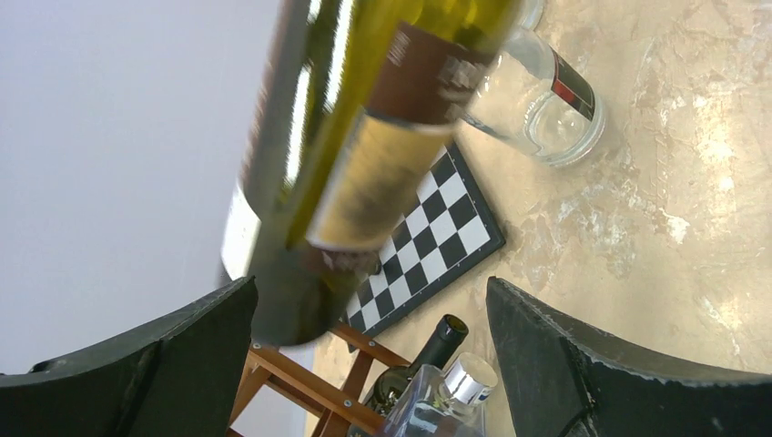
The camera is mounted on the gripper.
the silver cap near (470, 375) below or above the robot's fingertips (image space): below
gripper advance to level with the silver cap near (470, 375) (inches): 0.9
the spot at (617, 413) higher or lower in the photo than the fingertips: lower
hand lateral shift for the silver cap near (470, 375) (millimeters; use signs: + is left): -64
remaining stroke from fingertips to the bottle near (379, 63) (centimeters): 4.5
